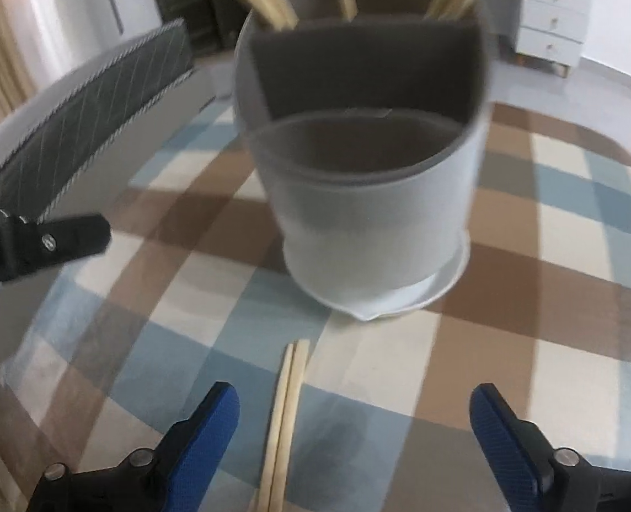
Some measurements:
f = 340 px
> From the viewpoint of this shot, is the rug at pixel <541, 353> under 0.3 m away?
yes
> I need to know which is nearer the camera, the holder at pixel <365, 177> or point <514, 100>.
holder at pixel <365, 177>
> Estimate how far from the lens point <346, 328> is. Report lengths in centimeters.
19.1
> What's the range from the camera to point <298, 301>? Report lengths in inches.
8.2
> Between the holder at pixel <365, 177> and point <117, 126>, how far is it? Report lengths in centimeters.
88.4
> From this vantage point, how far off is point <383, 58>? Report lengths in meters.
0.133
